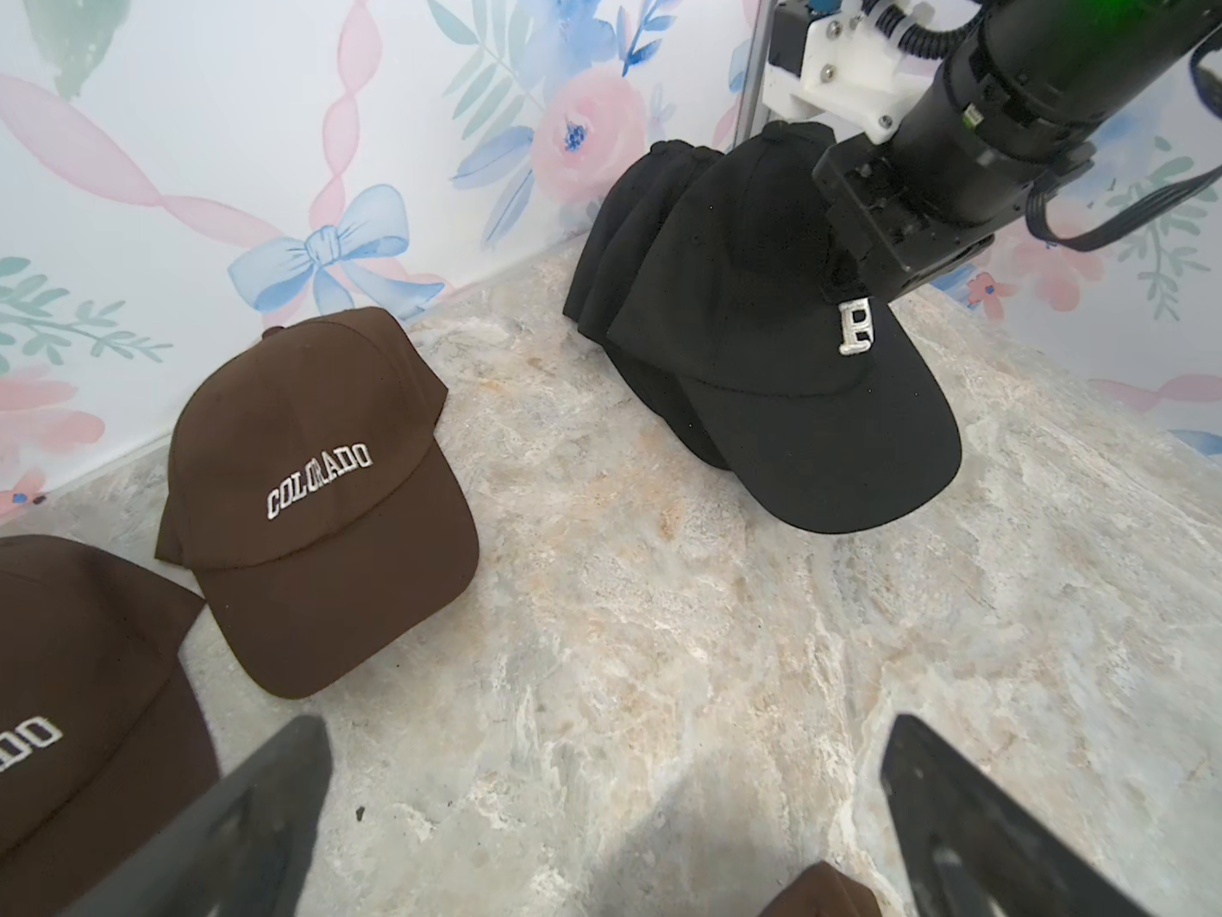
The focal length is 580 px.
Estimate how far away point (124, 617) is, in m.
0.322
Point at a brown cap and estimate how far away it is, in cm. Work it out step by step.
Location: (318, 523)
Endpoints: (225, 364), (410, 626)
Apparent span = √((410 - 225)² + (626 - 364)²) = 321 px
Actual span ≈ 19.4 cm
Depth = focal length × actual span / apparent span = 580 × 19.4 / 321 = 35.1 cm
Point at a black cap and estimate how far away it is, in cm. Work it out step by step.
Location: (749, 310)
Endpoints: (697, 180), (848, 531)
Apparent span = √((848 - 697)² + (531 - 180)²) = 382 px
Actual span ≈ 23.0 cm
Depth = focal length × actual span / apparent span = 580 × 23.0 / 382 = 34.9 cm
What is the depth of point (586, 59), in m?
0.525
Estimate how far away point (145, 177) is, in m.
0.369
